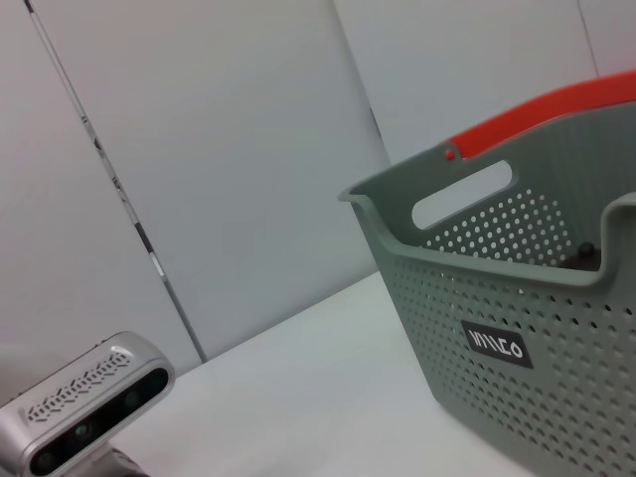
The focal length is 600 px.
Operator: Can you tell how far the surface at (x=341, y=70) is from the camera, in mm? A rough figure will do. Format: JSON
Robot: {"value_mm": 867}
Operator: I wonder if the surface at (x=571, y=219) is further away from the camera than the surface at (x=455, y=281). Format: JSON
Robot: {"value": true}
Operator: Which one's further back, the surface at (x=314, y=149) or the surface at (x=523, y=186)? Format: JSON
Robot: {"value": "surface at (x=314, y=149)"}
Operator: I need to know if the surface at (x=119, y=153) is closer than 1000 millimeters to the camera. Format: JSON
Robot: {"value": true}
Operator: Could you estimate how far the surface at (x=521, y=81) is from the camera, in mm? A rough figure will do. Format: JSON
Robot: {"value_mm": 624}
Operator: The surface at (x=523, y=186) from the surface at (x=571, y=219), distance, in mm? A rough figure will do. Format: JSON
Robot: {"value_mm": 58}
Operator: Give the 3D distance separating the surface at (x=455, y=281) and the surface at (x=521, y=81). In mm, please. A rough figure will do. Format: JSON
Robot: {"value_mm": 350}
